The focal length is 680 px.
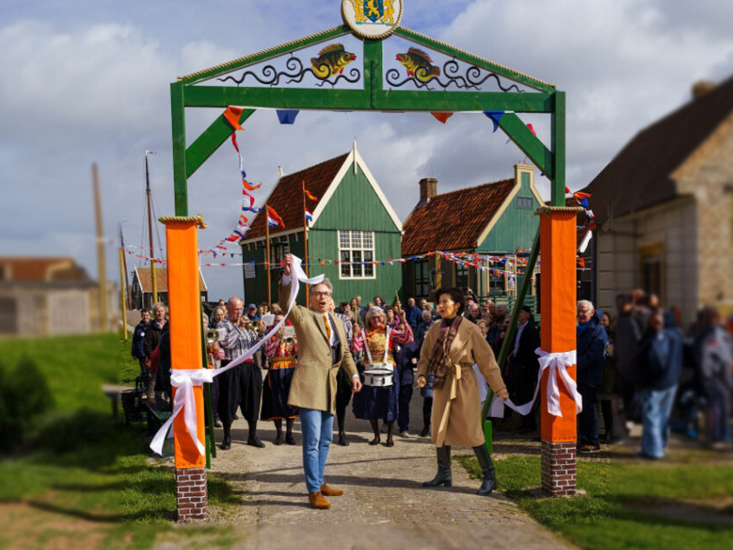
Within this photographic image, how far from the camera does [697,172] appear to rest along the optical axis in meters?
2.10

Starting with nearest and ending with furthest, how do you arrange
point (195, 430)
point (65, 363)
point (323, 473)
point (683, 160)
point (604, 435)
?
point (683, 160), point (65, 363), point (195, 430), point (323, 473), point (604, 435)

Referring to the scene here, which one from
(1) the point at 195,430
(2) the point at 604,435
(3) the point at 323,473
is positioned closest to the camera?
(1) the point at 195,430

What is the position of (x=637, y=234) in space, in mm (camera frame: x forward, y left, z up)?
(2340, -940, 142)

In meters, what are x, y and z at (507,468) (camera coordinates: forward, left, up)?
(6.97, -1.44, -1.98)

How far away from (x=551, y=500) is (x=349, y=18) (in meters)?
4.38

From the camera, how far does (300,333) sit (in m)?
5.90

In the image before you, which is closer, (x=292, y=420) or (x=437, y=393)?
(x=437, y=393)

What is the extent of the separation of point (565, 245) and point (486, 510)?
7.66 feet

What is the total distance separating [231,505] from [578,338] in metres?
3.66

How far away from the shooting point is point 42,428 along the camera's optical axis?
3827mm

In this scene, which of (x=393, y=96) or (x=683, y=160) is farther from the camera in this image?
(x=393, y=96)

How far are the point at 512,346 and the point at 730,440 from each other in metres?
6.57

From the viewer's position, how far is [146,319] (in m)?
11.5

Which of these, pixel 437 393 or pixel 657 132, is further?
pixel 437 393

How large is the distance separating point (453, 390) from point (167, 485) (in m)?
2.89

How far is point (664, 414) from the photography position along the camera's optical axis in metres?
2.23

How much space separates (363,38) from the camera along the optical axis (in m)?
5.49

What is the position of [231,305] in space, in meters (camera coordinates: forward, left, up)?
(8.28, 1.65, -0.37)

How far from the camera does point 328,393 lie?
19.2 ft

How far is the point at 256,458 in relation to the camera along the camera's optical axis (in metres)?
7.76

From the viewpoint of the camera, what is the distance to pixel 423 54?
5632 mm

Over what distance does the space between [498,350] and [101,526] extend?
5245mm
